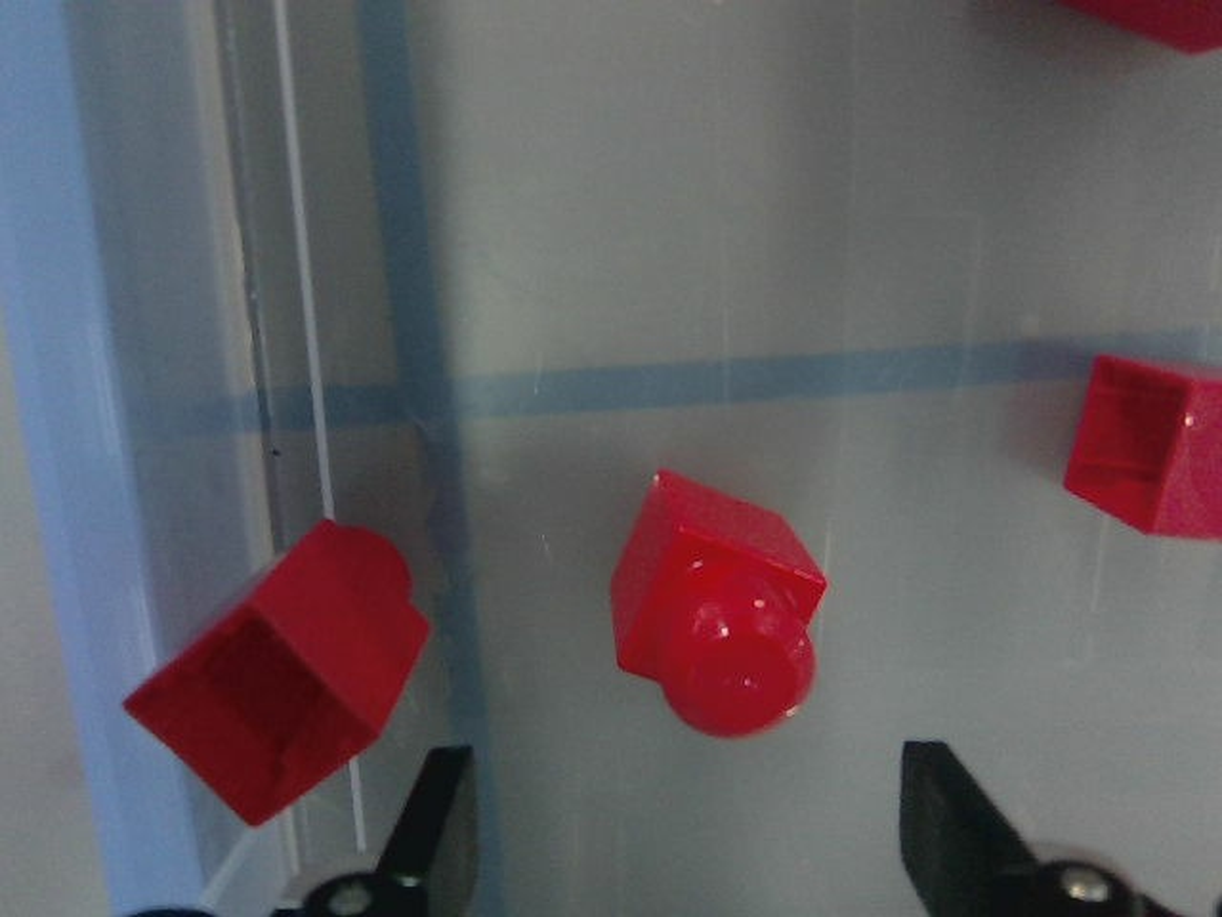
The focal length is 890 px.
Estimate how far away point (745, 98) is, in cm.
18.0
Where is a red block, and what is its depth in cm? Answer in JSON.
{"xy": [291, 686], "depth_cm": 15.7}
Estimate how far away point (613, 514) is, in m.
0.202
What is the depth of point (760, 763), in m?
0.220
